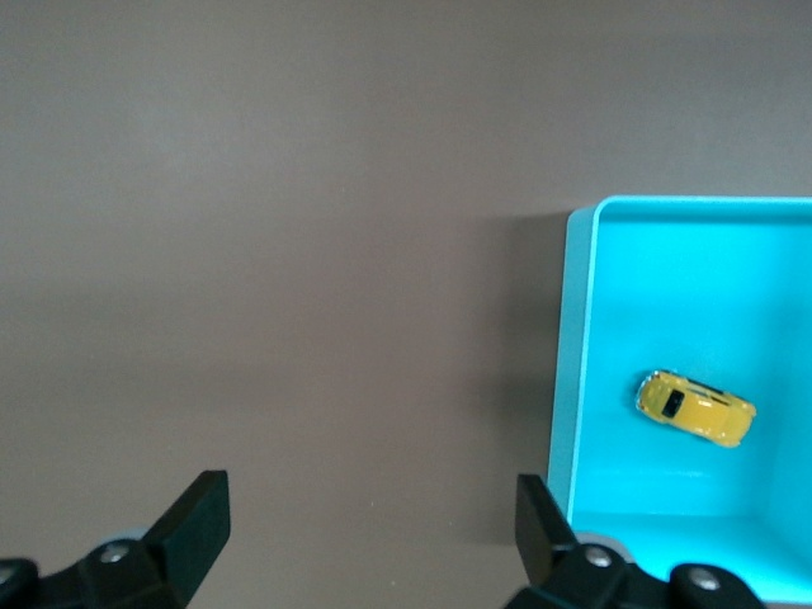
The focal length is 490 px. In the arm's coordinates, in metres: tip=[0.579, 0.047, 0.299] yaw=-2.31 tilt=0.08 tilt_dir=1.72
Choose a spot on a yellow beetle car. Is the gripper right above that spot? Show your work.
Yellow beetle car: pixel (675, 400)
Spot straight below the gripper: (409, 314)
Gap right in the image ~ 0.239 m
Gap up in the image ~ -0.075 m
Image right, in the arm's axes = (cos(yaw), sin(yaw)) = (cos(-2.31), sin(-2.31)) = (-0.674, -0.739)
Image up, in the arm's axes = (-sin(yaw), cos(yaw)) = (0.739, -0.674)
Move = gap right * image right + gap up * image up = 0.239 * (-0.674, -0.739) + (-0.075) * (0.739, -0.674) = (-0.217, -0.126) m
Goal = tip + move = (0.579, 0.047) + (-0.217, -0.126) = (0.362, -0.079) m
Distance to move = sqrt((-0.217)**2 + (-0.126)**2) = 0.251 m
Lined up (within 0.02 m)? 0.251 >= 0.02, so no
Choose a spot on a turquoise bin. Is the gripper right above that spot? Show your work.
Turquoise bin: pixel (692, 286)
Spot straight below the gripper: (409, 314)
Gap right in the image ~ 0.258 m
Gap up in the image ~ 0.024 m
Image right, in the arm's axes = (cos(yaw), sin(yaw)) = (cos(-2.31), sin(-2.31)) = (-0.674, -0.739)
Image up, in the arm's axes = (-sin(yaw), cos(yaw)) = (0.739, -0.674)
Move = gap right * image right + gap up * image up = 0.258 * (-0.674, -0.739) + 0.024 * (0.739, -0.674) = (-0.156, -0.207) m
Goal = tip + move = (0.579, 0.047) + (-0.156, -0.207) = (0.423, -0.160) m
Distance to move = sqrt((-0.156)**2 + (-0.207)**2) = 0.259 m
Lined up (within 0.02 m)? 0.259 >= 0.02, so no
